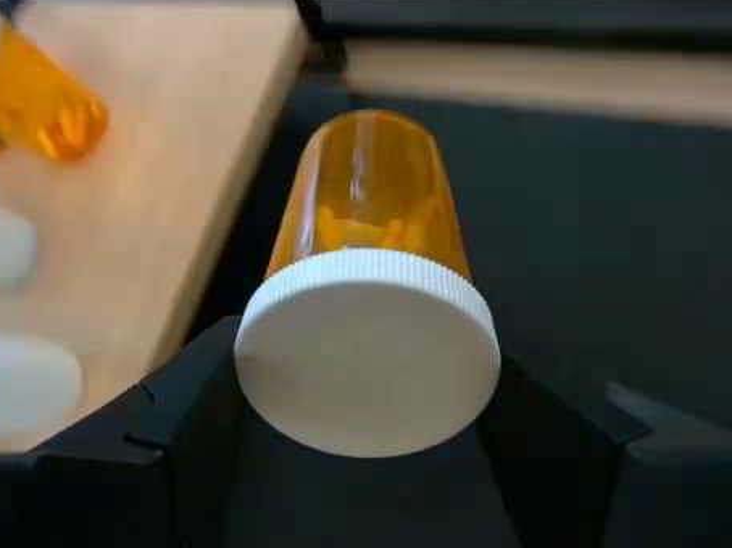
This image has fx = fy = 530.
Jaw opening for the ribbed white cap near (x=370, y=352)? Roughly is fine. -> About 4 centimeters.
